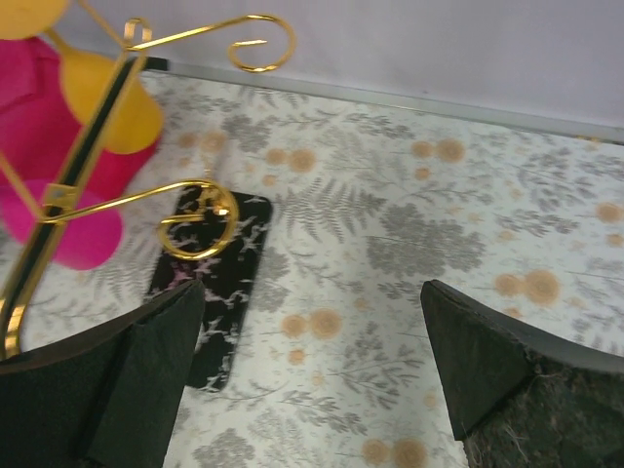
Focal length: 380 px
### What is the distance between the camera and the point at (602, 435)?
59 millimetres

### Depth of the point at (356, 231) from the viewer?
528 millimetres

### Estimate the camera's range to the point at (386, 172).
549 millimetres

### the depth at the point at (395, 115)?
575 millimetres

